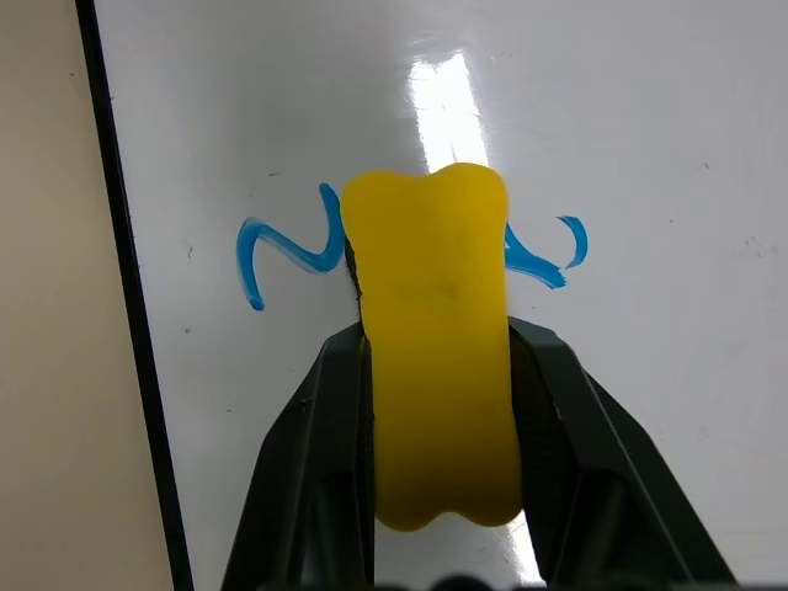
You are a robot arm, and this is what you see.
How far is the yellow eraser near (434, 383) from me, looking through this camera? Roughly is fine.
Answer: 8 centimetres
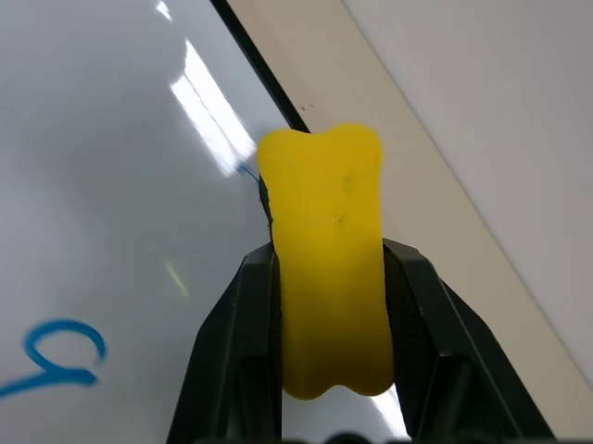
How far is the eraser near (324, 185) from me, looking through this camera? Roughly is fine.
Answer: 9 centimetres
